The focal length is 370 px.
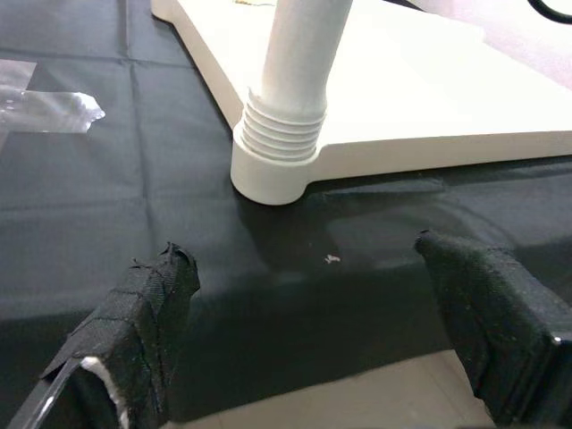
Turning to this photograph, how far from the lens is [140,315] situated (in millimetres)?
70

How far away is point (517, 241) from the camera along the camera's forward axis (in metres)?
0.277

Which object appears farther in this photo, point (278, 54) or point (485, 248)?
point (278, 54)

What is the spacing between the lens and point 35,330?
0.154 metres

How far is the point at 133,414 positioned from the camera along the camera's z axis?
2.64 inches

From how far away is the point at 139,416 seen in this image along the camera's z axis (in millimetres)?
69

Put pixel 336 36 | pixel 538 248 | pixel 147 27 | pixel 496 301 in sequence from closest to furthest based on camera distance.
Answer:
pixel 496 301
pixel 336 36
pixel 538 248
pixel 147 27

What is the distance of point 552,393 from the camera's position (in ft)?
0.200

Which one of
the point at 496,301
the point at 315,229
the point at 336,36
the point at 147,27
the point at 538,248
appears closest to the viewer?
the point at 496,301

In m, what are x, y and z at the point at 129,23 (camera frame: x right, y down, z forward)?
(-0.177, -0.208, 0.392)

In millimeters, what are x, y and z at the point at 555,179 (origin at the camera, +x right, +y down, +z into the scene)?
(269, -36, 370)

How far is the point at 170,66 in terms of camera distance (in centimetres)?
34.5

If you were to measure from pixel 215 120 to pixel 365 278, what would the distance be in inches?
6.96

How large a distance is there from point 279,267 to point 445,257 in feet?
0.395

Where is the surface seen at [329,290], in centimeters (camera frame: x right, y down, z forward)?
(2.1, 4.3, 20.6)

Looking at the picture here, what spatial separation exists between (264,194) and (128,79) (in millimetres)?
179

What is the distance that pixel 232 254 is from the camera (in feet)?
0.656

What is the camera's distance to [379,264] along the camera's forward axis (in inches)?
8.80

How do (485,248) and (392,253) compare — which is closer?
(485,248)

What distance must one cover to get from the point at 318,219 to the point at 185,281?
0.505ft

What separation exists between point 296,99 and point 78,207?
5.29 inches

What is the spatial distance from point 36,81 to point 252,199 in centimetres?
19.5
